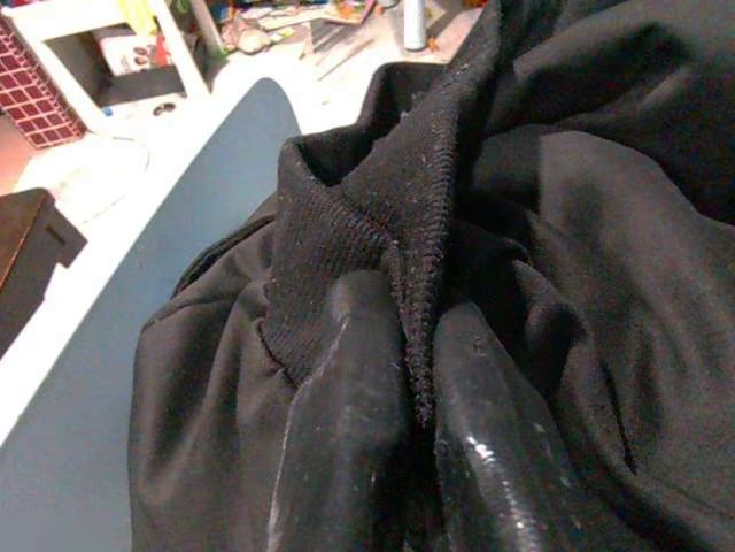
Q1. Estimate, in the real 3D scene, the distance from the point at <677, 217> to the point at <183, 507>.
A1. around 144mm

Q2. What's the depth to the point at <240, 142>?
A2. around 294mm

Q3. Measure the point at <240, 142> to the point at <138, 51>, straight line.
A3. around 1415mm

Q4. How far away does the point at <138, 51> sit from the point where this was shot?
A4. around 1411mm

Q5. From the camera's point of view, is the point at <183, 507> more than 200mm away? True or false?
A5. false

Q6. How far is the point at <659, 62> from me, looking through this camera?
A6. around 127mm

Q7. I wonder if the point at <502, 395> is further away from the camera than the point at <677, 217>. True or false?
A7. false

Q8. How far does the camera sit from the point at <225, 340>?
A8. around 127mm

